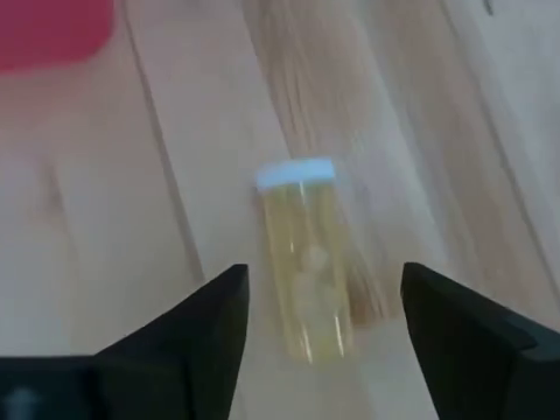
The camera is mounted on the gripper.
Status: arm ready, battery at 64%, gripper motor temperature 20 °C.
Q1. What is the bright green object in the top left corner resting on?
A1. The object there is red or pinkish-red, not green; it's on the wooden surface.

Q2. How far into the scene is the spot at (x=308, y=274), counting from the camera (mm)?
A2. ~139 mm

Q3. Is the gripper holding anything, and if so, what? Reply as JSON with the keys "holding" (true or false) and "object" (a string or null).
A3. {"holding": false, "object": null}

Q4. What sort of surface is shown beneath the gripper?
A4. It is a pale wooden surface made of planks or with a plank pattern.

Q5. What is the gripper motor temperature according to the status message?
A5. 20 °C

